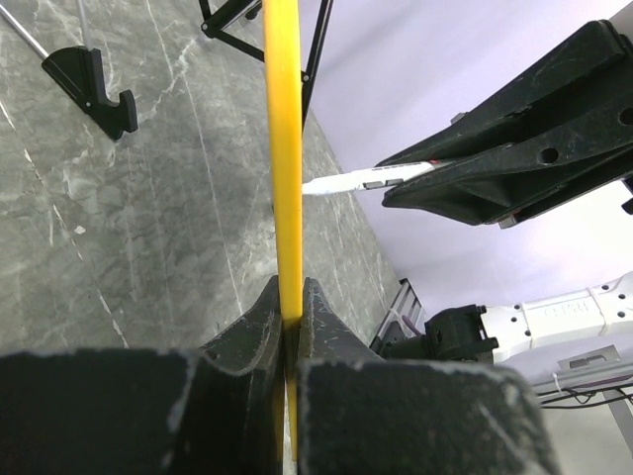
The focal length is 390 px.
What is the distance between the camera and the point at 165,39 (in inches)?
17.38

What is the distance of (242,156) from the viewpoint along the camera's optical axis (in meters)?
0.477

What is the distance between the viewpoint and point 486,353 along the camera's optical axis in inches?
18.51

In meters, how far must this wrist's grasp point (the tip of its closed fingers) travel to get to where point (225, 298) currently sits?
0.215

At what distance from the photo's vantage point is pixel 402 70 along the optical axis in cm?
74.2

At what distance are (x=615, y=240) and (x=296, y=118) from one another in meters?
0.805

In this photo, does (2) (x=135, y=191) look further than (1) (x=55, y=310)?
Yes

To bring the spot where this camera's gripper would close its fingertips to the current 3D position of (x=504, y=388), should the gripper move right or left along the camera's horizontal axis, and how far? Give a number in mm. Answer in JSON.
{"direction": "right", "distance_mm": 22}

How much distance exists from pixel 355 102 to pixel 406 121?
0.363ft

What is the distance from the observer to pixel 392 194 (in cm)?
19.4

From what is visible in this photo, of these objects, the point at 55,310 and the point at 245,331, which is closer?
the point at 245,331

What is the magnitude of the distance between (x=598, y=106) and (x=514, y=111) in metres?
0.034

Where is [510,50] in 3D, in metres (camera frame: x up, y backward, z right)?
(0.331, -0.670, 0.342)

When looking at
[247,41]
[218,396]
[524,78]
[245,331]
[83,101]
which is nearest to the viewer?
[218,396]

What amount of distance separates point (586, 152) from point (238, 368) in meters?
0.183

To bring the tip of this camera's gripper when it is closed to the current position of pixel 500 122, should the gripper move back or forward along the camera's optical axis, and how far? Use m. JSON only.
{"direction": "forward", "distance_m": 0.041}

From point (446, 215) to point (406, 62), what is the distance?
2.022 ft

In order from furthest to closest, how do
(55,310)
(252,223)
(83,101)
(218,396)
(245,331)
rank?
(252,223), (83,101), (55,310), (245,331), (218,396)

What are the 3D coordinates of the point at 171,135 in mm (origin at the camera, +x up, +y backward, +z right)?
(103, -380, -141)

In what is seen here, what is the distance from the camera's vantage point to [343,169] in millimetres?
829

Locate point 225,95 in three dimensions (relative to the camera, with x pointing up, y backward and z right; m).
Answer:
(0.189, -0.506, -0.118)

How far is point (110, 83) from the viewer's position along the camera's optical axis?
0.337 m

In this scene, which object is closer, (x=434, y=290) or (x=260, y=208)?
(x=260, y=208)

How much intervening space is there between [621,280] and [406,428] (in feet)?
1.839

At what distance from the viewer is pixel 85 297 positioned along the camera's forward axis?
242 mm

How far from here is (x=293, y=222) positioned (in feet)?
0.258

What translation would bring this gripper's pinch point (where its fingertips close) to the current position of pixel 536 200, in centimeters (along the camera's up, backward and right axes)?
(4.0, -6.3, 12.8)
